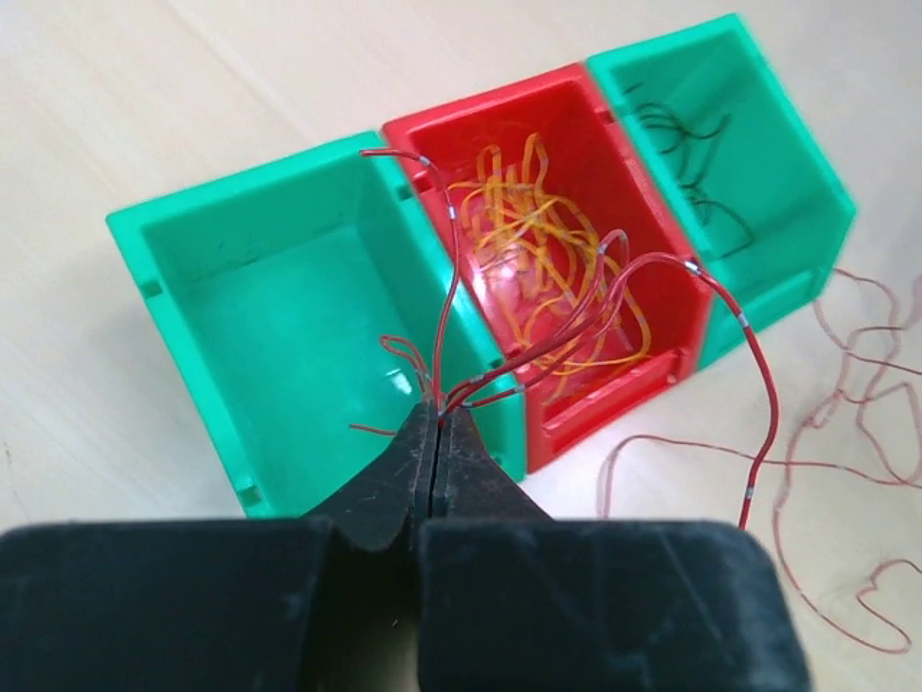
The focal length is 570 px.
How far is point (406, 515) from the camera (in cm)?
7.7
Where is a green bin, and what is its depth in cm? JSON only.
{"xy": [764, 208], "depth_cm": 36.3}
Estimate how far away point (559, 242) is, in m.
0.34
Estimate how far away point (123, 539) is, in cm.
3.4
